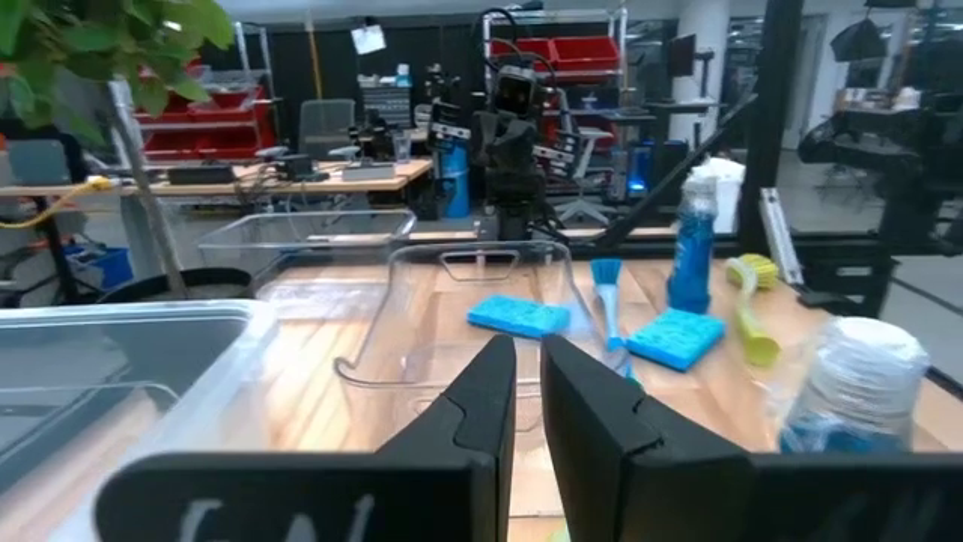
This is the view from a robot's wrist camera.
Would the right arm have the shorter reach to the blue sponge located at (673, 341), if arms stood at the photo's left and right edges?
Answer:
yes
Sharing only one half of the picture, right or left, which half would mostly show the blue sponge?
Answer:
right
